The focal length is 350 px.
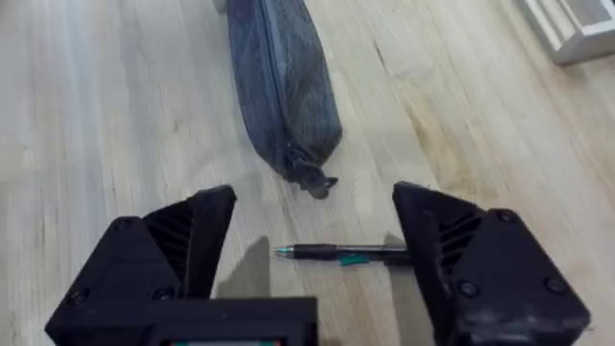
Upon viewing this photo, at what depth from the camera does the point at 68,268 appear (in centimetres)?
28.8

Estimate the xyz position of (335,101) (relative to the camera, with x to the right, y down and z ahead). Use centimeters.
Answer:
(2.3, -6.4, 33.6)

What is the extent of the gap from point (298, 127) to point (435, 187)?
13.3cm

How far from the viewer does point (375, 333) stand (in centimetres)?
26.7

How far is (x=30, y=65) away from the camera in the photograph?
357 mm

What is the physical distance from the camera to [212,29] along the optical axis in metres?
0.368

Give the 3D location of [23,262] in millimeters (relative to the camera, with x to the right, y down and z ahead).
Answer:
(-238, 78, 290)

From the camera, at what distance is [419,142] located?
1.051 ft

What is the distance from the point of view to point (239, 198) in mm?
305

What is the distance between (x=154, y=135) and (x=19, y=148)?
12.5 centimetres

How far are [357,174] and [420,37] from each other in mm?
164

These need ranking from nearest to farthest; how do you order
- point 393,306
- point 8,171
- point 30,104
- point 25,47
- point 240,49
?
1. point 393,306
2. point 240,49
3. point 8,171
4. point 30,104
5. point 25,47

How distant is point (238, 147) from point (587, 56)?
13.66 inches

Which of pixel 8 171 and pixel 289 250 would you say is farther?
pixel 8 171

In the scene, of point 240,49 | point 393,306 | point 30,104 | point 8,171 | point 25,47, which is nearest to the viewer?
point 393,306

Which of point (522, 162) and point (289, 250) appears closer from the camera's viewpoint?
point (289, 250)

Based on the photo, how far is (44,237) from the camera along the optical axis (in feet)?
0.974

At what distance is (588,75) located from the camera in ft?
1.120

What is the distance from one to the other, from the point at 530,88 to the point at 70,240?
43.8 cm

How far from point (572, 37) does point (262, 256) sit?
34.0cm

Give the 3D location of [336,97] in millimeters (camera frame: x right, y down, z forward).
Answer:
(24, -68, 337)

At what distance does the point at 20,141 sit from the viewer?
32.8 cm

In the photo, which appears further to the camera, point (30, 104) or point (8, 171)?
point (30, 104)
